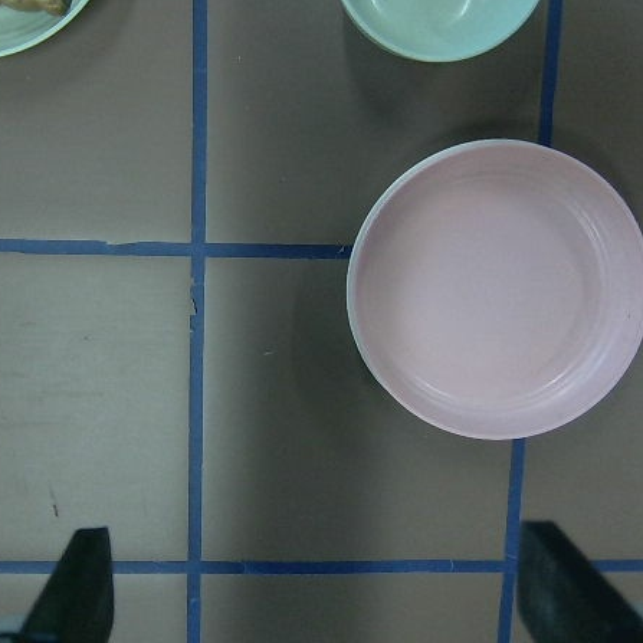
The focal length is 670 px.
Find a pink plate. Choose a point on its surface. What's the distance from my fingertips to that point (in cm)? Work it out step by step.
Where the fingertips would meet: at (310, 539), depth ≈ 16.0 cm
Pink plate: at (499, 272), depth ≈ 47.5 cm
Forward = object depth - fingertip depth = 47.5 - 16.0 = 31.5 cm
Right of the fingertips ≈ 15.9 cm
Down from the fingertips ≈ -7.7 cm
Total distance = √(forward² + right² + down²) = √(31.5² + 15.9² + (-7.7)²) = 36.1 cm
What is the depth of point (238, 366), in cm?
48.3
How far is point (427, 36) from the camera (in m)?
0.446
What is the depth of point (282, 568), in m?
0.505
